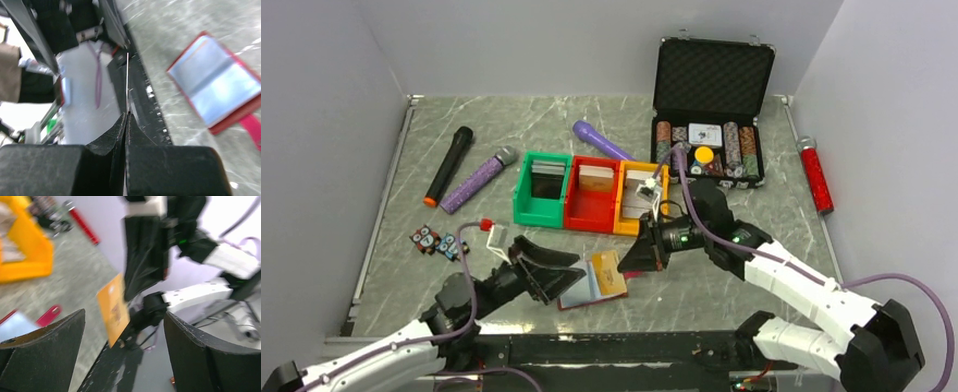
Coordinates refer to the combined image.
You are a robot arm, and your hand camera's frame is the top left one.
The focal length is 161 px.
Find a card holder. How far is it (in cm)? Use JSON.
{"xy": [216, 90], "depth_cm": 25.6}
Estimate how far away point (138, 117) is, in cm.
38.5
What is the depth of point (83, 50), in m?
0.66
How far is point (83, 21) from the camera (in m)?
0.23
